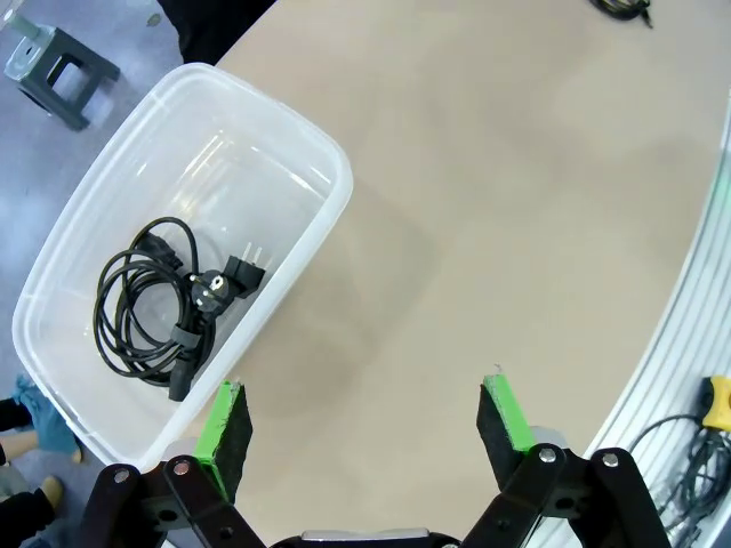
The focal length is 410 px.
Question: How much distance separates the camera from the bin seen at (x=331, y=159)?
Answer: 304 millimetres

Question: camera to the spot at pixel (x=634, y=379) distance pls
Answer: 515 millimetres

Question: If you stretched a string from the spot at pixel (x=73, y=270) straight to the bin seen at (x=331, y=159), how long would it be?
Answer: 284 millimetres

Question: From the camera, how far is the spot at pixel (x=34, y=402)?
Answer: 1166 millimetres

Question: How far off is the spot at pixel (x=470, y=362) from whoever took this picture?
Answer: 390 millimetres

Question: Tell me how far into the scene the spot at pixel (x=457, y=433) sits, measured from the camera.
Answer: 384 millimetres

